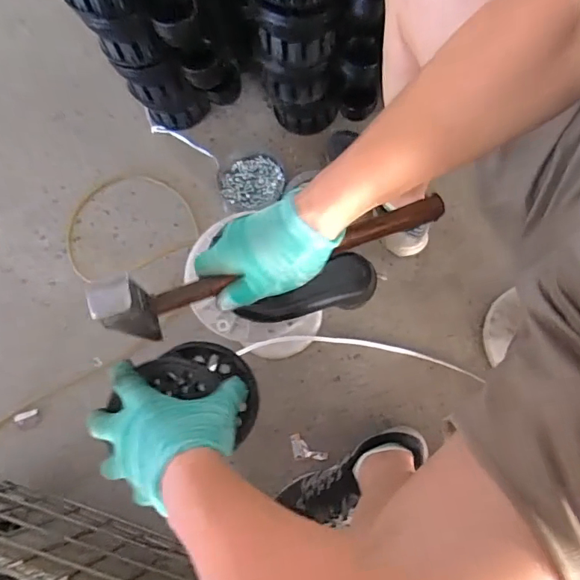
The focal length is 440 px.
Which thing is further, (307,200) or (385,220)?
(385,220)

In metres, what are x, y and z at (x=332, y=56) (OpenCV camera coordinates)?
(0.074, -0.395, 0.768)

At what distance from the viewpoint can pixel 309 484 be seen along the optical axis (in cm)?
68.2

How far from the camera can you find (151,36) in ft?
2.532

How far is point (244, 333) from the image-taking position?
0.613m

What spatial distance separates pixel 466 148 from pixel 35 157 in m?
0.962

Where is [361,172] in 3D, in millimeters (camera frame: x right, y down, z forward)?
(57, -92, 351)

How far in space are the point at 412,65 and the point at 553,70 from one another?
22.9 centimetres

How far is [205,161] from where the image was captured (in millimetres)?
955

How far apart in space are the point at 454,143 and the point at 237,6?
0.654 m

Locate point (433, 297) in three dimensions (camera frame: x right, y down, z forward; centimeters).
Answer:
(26.7, 1.5, 80.4)

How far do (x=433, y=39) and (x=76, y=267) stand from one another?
75.7 centimetres

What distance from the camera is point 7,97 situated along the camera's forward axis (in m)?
1.006

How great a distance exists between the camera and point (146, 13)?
0.729 metres

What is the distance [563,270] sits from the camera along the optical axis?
392 mm

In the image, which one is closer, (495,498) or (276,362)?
(495,498)

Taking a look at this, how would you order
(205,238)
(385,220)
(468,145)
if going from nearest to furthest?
(468,145) < (385,220) < (205,238)

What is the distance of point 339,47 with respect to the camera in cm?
75.9

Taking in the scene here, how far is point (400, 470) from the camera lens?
21.22 inches

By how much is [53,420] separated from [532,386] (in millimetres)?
804

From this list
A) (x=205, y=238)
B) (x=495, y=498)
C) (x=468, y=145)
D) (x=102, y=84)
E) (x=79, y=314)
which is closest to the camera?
(x=495, y=498)

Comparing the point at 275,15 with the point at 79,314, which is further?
the point at 79,314

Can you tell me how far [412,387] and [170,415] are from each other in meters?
0.492
